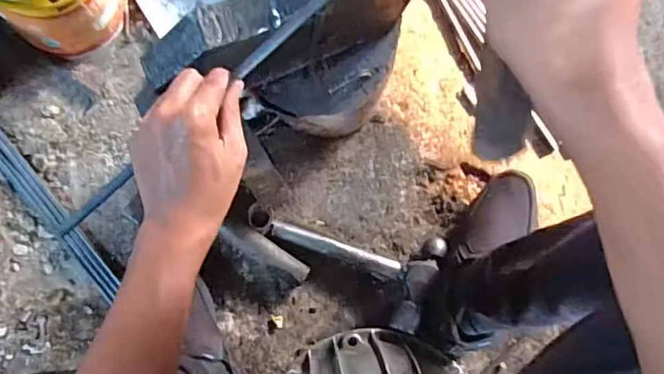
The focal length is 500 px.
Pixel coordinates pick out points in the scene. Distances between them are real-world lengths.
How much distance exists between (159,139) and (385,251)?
0.45 metres

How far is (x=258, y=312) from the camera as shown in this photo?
708mm

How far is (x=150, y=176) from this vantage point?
35.6cm

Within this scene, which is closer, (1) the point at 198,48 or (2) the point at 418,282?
(1) the point at 198,48

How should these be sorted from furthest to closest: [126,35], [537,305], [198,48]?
1. [126,35]
2. [537,305]
3. [198,48]

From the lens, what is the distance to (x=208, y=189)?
35.6 centimetres

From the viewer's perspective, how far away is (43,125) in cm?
73.7

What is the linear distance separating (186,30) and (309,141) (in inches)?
13.53

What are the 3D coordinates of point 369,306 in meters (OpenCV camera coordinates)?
(0.054, 0.180, 0.744)

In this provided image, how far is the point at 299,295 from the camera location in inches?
28.28

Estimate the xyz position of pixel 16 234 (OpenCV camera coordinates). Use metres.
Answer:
(-0.466, 0.070, 0.708)

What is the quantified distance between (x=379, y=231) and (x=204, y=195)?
42.3cm

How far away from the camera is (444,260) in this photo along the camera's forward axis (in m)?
0.69

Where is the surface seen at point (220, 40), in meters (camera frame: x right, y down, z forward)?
(-0.094, -0.121, 0.426)

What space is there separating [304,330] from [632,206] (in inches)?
20.99

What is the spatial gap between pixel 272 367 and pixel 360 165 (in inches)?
12.72

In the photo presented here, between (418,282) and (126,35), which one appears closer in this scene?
(418,282)

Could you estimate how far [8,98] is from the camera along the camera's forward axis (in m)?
0.74

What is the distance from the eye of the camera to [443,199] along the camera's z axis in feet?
2.51

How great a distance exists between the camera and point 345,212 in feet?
2.45

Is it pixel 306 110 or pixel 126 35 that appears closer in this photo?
pixel 306 110

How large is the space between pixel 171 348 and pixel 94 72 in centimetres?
59.3

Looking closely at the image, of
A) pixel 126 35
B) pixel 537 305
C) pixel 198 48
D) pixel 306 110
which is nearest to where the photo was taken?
pixel 198 48
